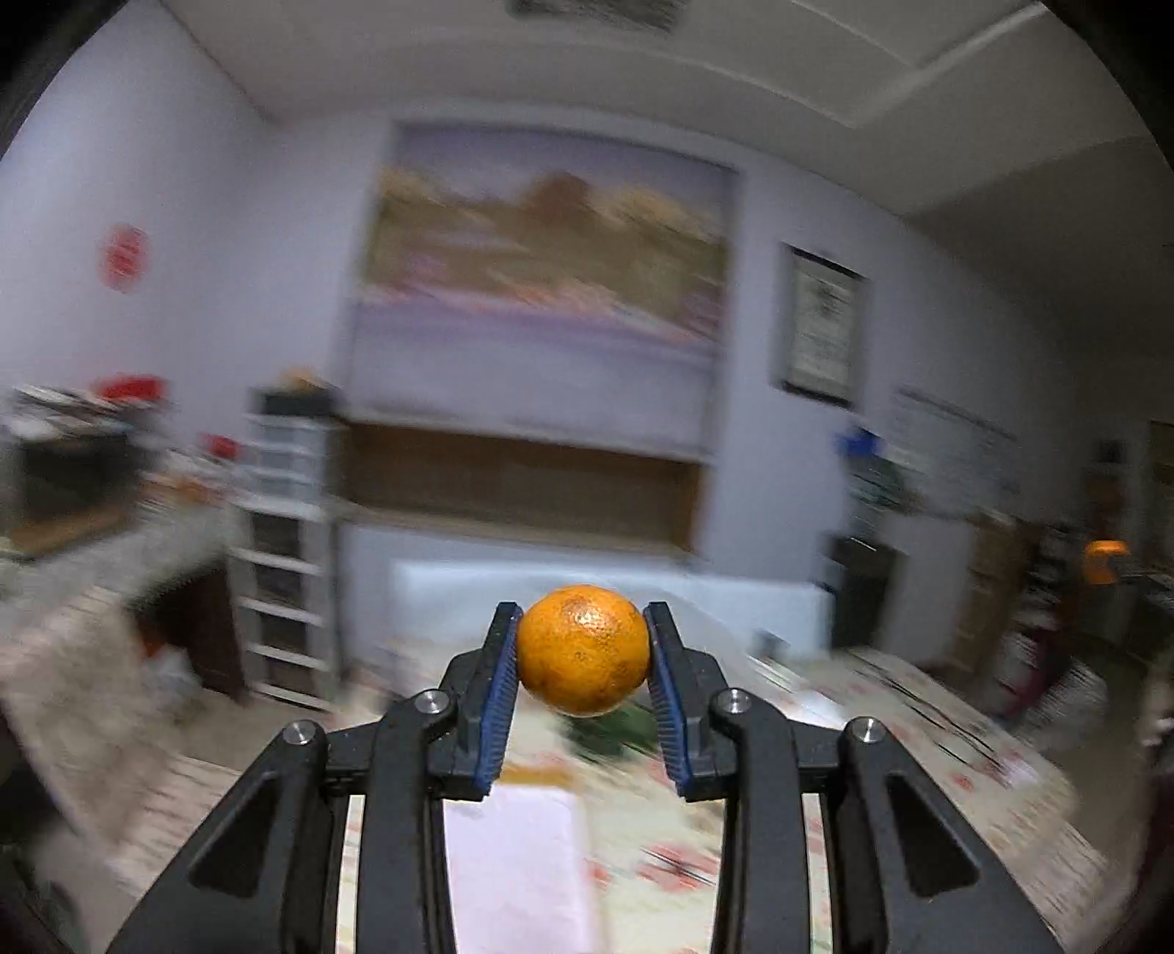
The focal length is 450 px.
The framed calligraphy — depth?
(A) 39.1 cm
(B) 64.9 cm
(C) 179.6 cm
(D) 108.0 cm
C
